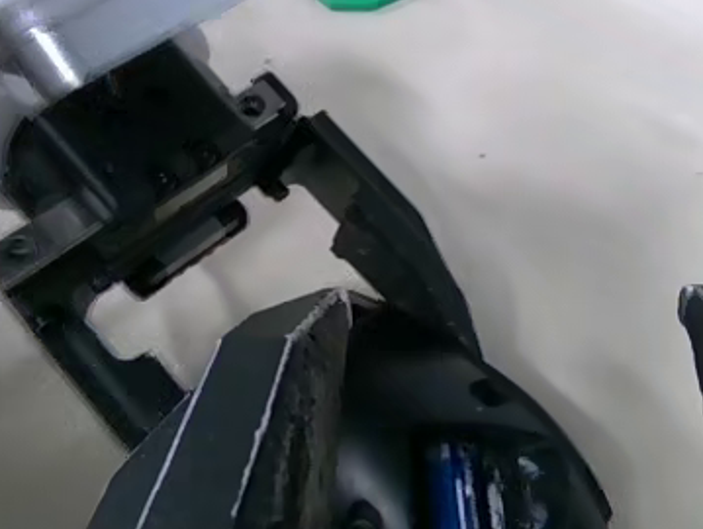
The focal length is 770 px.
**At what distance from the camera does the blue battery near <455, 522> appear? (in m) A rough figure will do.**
0.16 m

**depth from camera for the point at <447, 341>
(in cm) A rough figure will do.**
19 cm

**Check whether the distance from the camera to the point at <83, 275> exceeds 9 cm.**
yes

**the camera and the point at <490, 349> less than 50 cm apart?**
yes

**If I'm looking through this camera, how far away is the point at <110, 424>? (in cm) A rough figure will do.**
17 cm

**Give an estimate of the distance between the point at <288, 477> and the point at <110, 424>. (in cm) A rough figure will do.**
11 cm

